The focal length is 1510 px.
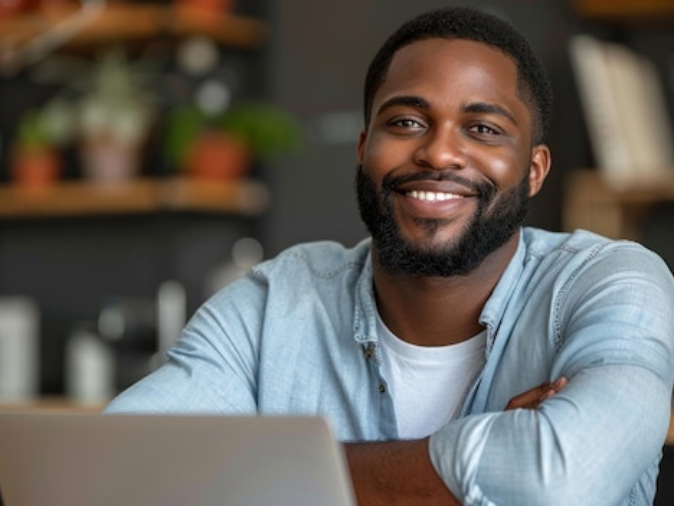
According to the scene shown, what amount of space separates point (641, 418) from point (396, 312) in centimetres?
45

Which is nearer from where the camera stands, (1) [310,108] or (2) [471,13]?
(2) [471,13]

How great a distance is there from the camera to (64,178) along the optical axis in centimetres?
520

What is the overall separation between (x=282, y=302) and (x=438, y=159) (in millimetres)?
339

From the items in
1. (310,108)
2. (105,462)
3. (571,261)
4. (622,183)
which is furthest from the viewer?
(310,108)

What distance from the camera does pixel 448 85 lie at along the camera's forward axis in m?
1.81

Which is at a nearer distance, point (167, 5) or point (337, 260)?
point (337, 260)

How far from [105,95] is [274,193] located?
627 mm

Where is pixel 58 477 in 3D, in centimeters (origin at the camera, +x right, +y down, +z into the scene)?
(-28, 22, 151)

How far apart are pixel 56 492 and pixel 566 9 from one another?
10.3 feet

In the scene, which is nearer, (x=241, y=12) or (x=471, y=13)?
(x=471, y=13)

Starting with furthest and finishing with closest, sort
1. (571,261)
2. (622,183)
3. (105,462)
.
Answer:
(622,183) > (571,261) > (105,462)

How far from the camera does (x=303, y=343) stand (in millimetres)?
1981

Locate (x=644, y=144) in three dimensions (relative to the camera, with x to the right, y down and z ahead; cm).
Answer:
(84, -29, 411)

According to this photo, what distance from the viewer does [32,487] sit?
1539 mm

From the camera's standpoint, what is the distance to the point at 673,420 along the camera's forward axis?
2467 millimetres

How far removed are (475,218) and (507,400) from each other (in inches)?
8.8

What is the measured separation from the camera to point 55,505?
1.53 metres

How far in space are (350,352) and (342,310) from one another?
0.07 meters

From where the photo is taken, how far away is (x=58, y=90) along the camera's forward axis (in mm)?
5246

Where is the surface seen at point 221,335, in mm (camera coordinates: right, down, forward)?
(-154, 109, 1993)

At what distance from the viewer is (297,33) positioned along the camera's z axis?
4.83 m

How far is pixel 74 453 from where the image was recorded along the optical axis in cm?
147
